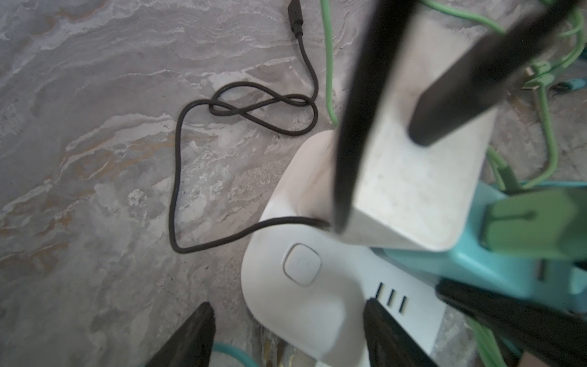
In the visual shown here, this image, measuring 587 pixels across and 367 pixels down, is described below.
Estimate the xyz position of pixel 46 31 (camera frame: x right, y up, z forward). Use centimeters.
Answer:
(-15.2, 8.8, 13.0)

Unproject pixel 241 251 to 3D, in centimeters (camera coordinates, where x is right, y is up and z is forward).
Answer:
(-3.0, -3.7, 12.2)

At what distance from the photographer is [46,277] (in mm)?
106

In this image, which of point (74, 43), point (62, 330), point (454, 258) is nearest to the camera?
point (454, 258)

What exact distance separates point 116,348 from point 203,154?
10.3 cm

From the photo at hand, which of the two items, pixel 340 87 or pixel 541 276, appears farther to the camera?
pixel 340 87

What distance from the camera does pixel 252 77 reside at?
14.5 cm

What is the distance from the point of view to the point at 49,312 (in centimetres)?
10.3

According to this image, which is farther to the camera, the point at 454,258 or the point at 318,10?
the point at 318,10

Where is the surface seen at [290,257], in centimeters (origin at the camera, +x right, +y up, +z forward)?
(-0.2, -3.1, 9.6)

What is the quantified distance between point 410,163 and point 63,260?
0.537 ft

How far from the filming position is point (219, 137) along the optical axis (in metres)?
0.13

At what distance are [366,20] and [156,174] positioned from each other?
0.599 feet

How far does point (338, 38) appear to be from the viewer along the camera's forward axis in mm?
162

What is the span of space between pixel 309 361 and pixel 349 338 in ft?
0.08

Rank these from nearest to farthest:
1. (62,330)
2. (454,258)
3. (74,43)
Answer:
(454,258) → (62,330) → (74,43)

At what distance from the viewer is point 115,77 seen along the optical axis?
13.1 centimetres

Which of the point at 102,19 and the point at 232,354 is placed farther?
the point at 102,19

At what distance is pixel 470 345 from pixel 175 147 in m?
0.21

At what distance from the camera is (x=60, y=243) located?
0.11m

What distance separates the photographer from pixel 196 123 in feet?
0.44

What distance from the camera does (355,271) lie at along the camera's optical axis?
0.10 m

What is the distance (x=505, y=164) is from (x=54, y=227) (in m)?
0.26
